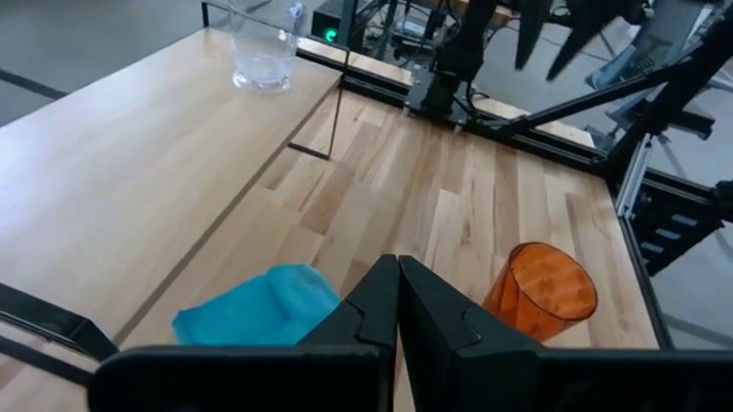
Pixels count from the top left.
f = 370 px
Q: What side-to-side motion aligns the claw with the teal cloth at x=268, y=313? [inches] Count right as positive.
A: -4.3
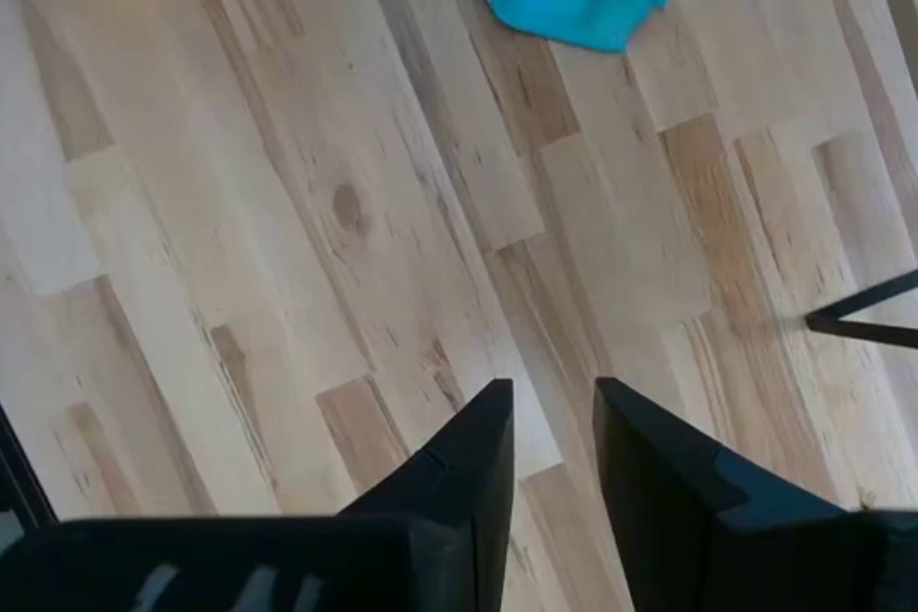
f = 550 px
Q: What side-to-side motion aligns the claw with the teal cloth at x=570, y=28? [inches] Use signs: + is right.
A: 1.1
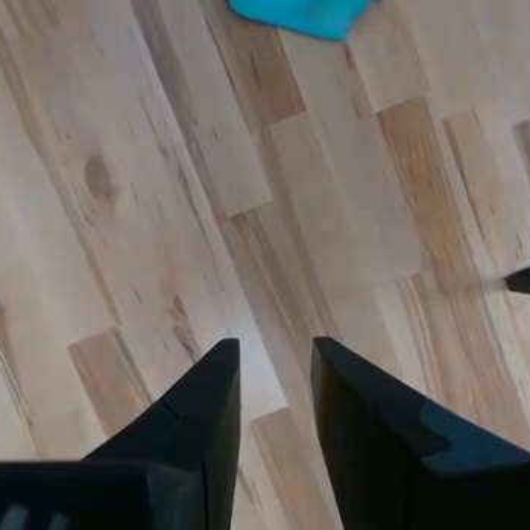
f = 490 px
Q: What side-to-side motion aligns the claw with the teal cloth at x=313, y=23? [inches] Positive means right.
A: 1.7
